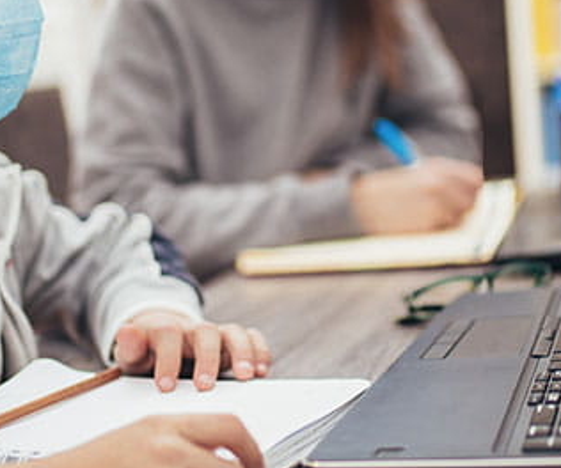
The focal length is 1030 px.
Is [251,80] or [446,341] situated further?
[251,80]

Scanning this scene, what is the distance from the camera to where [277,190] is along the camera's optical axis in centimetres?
144

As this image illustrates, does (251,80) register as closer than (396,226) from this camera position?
No

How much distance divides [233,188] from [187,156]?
0.72 feet

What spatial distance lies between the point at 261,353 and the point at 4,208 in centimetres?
28

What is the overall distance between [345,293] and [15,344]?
0.40 meters

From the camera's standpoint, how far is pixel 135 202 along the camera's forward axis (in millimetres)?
1491

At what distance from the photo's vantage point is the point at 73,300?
1.01 m

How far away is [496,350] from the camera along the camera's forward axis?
0.78 metres

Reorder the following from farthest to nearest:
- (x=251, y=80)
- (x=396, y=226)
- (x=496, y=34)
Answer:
1. (x=496, y=34)
2. (x=251, y=80)
3. (x=396, y=226)

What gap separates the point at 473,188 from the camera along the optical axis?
143 cm

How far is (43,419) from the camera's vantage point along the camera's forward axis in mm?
702

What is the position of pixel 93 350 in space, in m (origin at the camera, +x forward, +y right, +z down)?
(1.00, -0.18, 0.11)

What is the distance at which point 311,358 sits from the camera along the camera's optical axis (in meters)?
0.90

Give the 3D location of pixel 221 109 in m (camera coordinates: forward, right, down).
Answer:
(1.70, -0.10, -0.21)

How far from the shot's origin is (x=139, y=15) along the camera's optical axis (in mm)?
1628

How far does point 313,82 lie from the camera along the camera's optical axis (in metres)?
1.74

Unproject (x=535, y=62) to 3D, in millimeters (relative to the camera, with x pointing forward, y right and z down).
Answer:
(3544, 884, -594)

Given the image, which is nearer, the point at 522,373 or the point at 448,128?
the point at 522,373

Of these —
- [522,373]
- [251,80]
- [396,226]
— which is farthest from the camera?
[251,80]

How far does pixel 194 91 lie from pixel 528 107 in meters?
2.16

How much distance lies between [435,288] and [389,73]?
2.31ft

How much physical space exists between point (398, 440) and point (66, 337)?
1.82ft
